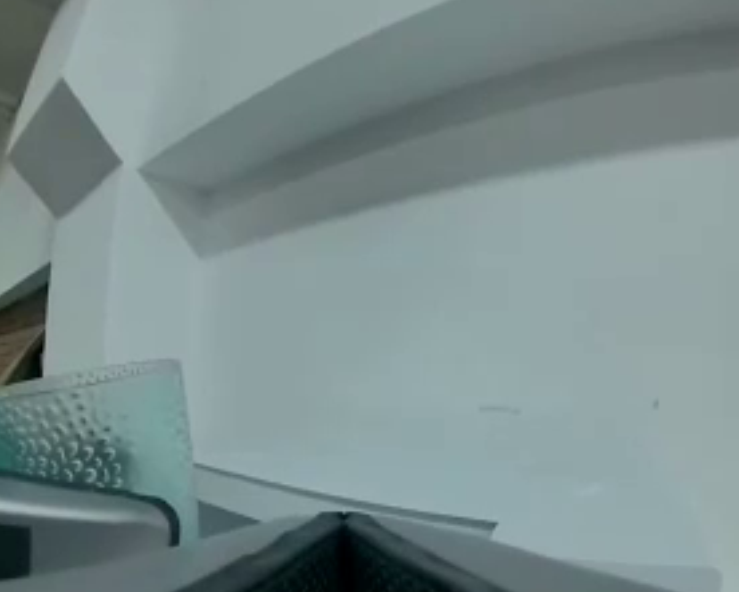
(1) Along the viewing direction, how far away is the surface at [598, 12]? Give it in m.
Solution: approximately 0.372 m
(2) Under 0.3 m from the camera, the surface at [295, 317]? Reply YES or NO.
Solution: NO
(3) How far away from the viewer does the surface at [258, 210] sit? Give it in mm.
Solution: approximately 705 mm
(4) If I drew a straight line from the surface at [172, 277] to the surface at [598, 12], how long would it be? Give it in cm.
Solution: approximately 78.0 cm
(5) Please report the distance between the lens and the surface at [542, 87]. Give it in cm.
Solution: approximately 46.9 cm
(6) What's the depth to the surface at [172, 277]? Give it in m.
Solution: approximately 0.725 m
